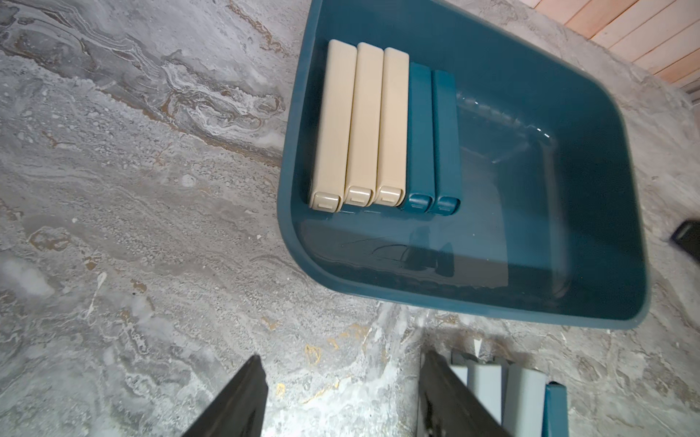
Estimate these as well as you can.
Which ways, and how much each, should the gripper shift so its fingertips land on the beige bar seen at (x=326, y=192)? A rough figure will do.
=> Left 0.01 meters, up 0.02 meters, forward 0.12 meters.
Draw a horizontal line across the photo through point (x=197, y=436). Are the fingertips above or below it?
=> Above.
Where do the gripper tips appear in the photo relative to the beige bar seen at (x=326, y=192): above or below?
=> Below.
